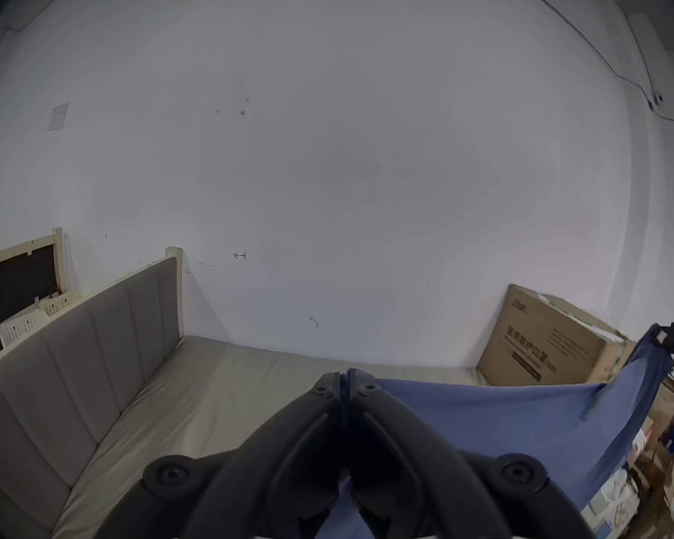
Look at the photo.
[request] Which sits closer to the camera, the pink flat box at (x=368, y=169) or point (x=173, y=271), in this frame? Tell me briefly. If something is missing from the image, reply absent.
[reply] absent
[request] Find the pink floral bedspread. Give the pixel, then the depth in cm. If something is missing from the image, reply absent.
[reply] absent
